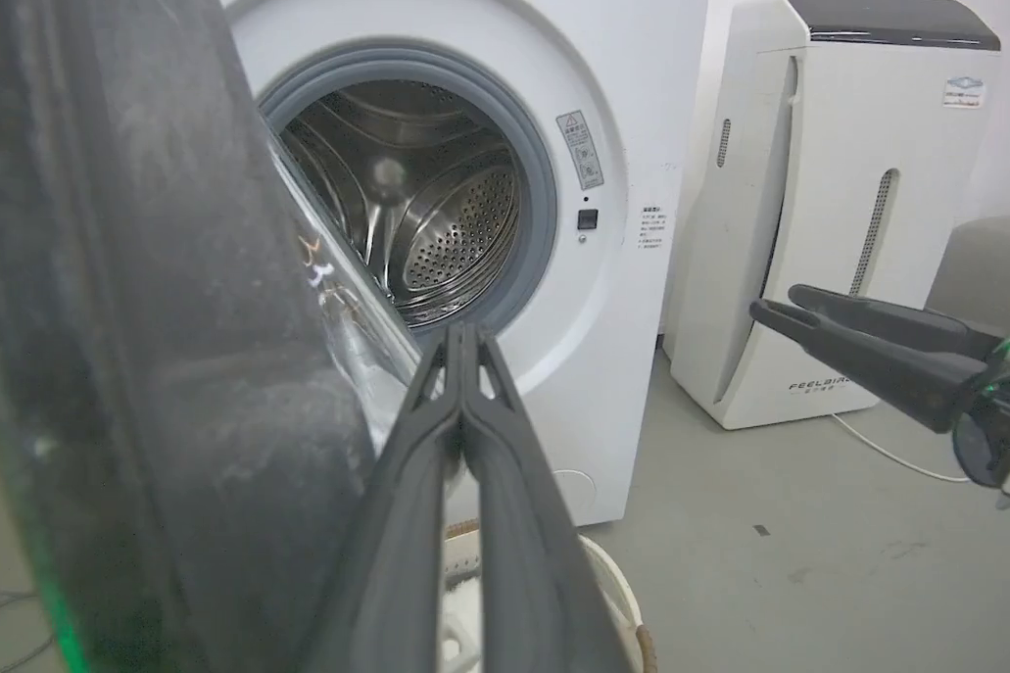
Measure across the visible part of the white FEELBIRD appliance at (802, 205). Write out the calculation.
Actual size: about 40.9 cm
Opposite edges: (701, 182), (947, 239)
Apparent size = sqrt((947 - 701)^2 + (239 - 182)^2) = 253 px
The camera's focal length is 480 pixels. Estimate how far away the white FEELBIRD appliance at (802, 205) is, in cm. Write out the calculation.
Distance = focal length * actual size / apparent size = 480 * 40.9 / 253 = 77.6 cm
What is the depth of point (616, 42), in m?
0.433
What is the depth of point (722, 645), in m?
0.557
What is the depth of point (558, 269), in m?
0.536
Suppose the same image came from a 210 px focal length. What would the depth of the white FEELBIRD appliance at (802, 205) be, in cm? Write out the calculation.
Distance = focal length * actual size / apparent size = 210 * 40.9 / 253 = 33.9 cm
